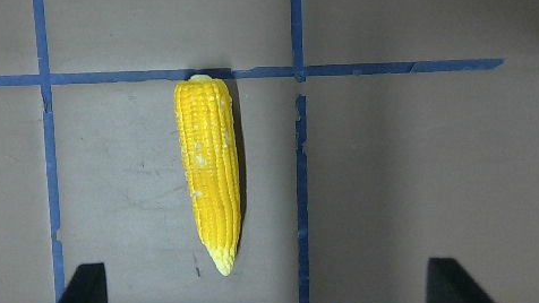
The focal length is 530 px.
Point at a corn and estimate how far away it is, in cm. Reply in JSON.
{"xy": [204, 118], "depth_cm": 44.9}
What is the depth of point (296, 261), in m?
0.51
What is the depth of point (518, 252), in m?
0.50
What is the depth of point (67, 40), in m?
0.49
